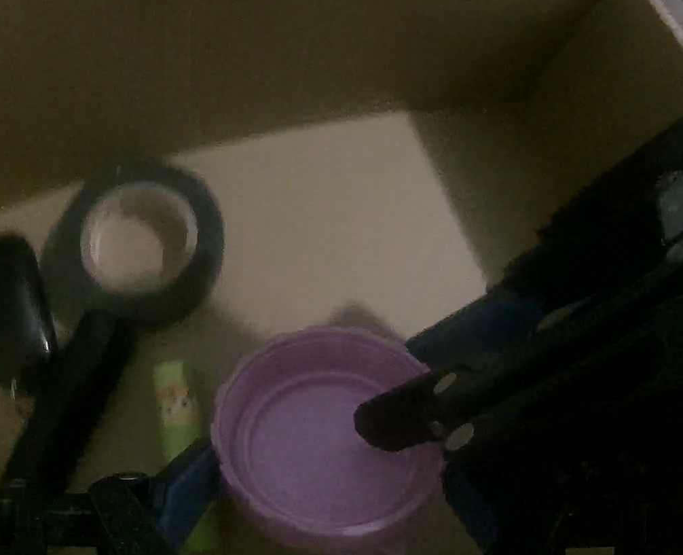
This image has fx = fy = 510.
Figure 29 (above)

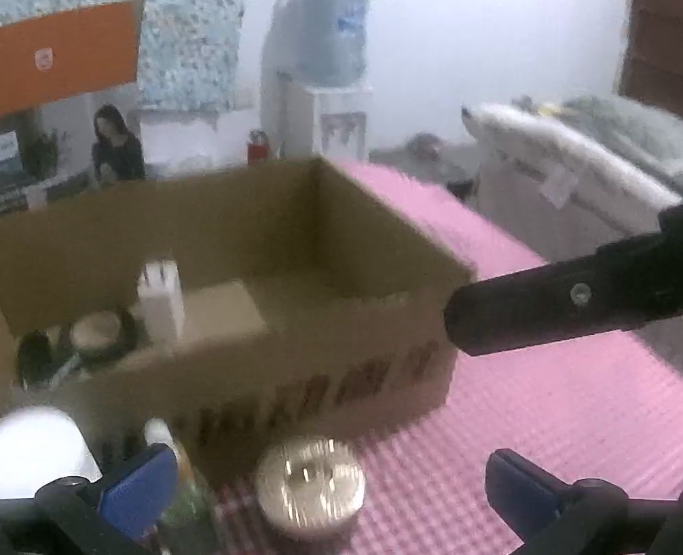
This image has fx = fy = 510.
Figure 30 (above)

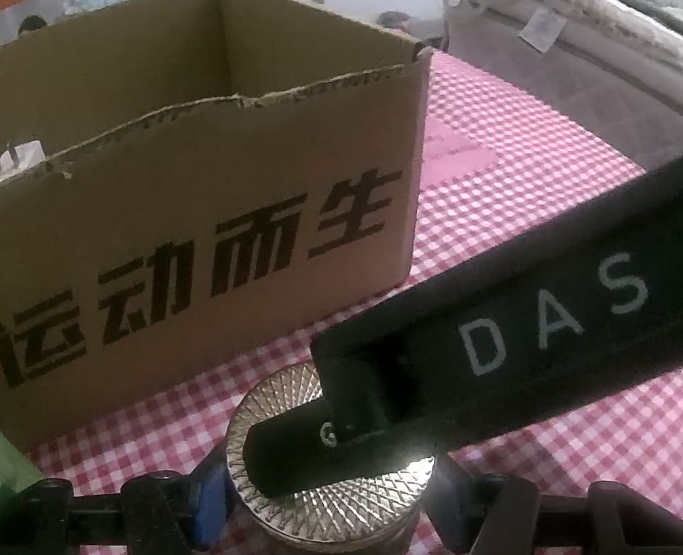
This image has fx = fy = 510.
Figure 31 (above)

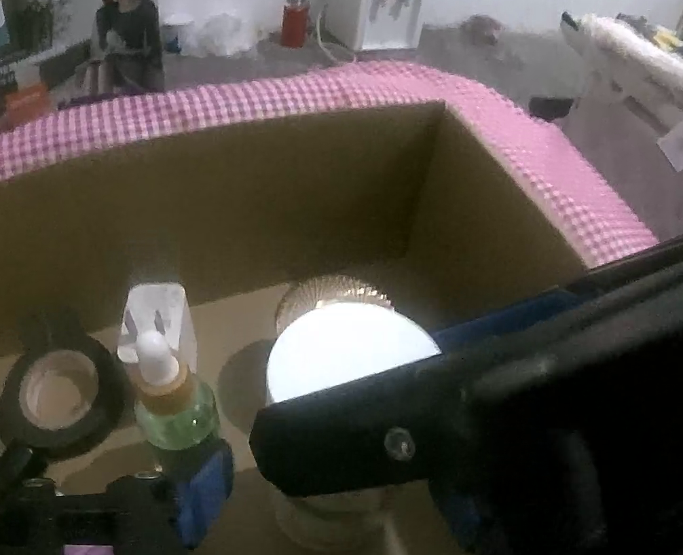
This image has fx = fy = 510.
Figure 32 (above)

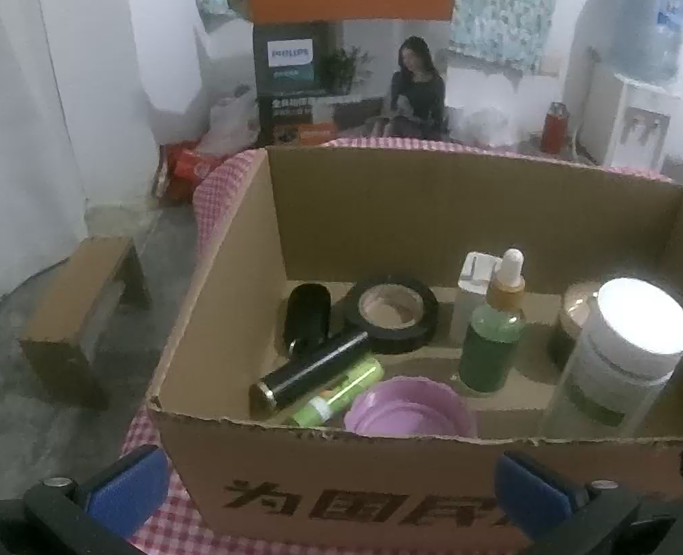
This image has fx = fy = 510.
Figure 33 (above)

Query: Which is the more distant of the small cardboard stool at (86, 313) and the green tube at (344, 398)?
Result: small cardboard stool
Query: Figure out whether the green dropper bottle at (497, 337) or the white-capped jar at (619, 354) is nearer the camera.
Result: white-capped jar
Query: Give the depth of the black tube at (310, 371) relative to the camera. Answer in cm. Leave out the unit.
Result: 30.3
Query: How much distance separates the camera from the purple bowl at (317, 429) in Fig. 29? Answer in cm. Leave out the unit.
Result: 15.6
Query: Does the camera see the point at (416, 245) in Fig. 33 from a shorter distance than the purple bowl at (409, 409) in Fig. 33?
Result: no
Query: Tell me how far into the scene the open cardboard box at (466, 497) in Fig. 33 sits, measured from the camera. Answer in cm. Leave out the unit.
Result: 18.8
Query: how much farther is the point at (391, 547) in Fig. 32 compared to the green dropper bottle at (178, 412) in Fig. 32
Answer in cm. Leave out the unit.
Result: 3.8
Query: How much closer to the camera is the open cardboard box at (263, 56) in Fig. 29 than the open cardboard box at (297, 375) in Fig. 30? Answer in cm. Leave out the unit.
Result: 7.8
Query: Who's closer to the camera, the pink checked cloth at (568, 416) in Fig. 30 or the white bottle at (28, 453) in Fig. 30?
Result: white bottle
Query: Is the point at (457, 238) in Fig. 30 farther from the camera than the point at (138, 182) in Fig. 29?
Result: yes
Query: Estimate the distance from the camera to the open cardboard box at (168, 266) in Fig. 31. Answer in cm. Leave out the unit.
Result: 16.4
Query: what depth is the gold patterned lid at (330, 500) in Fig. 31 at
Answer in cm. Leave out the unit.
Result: 11.5
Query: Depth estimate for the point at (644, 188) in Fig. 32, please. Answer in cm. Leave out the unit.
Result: 61.7
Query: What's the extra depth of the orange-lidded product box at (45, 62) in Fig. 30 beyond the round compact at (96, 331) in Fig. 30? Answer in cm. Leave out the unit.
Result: 51.4
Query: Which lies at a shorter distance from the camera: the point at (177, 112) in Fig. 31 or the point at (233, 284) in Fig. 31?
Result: point at (177, 112) in Fig. 31
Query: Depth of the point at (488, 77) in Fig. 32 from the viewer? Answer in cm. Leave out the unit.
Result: 155.1
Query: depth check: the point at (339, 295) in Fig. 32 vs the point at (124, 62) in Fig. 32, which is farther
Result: point at (124, 62) in Fig. 32
